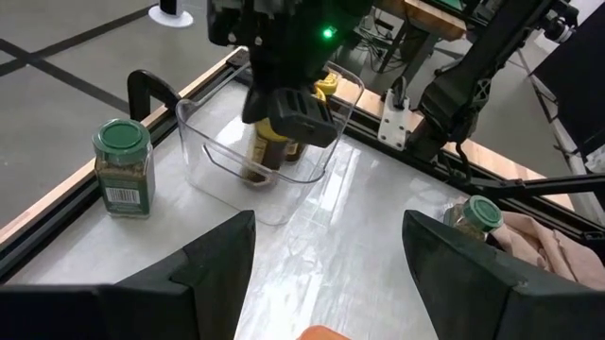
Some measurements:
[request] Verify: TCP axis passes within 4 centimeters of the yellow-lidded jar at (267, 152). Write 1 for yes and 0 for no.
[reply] 0
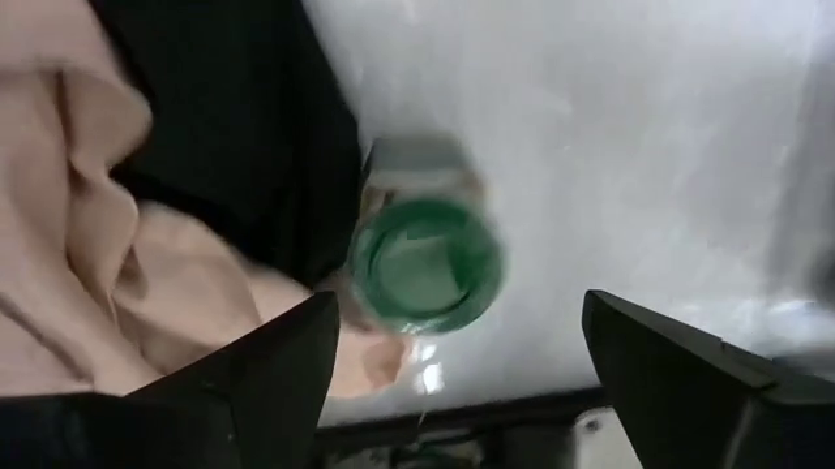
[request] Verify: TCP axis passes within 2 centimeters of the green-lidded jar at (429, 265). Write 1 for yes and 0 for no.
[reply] 1
